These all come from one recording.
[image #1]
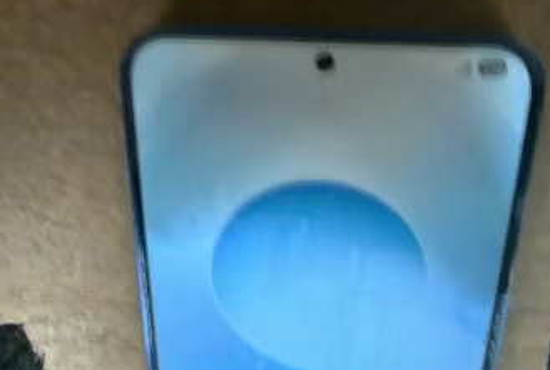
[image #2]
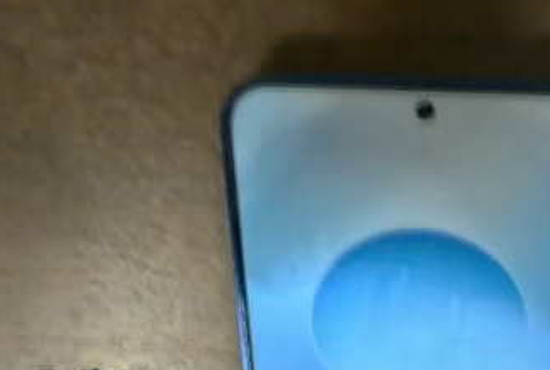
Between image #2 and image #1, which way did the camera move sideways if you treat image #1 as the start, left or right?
left

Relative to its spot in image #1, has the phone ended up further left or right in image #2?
right

